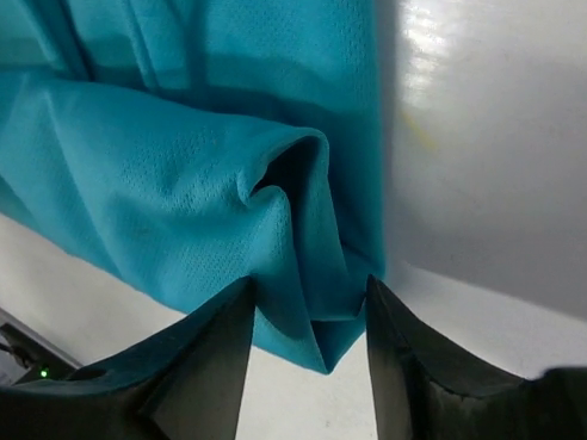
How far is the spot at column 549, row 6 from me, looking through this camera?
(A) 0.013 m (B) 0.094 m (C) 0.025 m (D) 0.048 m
(B)

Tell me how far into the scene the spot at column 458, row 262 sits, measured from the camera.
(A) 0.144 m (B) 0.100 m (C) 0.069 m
(A)

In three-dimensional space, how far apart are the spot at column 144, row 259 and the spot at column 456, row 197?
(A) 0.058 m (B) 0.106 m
(B)

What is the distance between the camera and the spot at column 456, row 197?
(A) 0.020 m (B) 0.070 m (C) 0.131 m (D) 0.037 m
(C)

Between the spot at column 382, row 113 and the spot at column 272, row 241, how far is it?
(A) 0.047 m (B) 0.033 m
(A)

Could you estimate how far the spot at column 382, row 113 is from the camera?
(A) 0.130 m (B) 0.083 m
(A)

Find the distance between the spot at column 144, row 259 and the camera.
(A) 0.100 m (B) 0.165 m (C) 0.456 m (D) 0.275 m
(B)

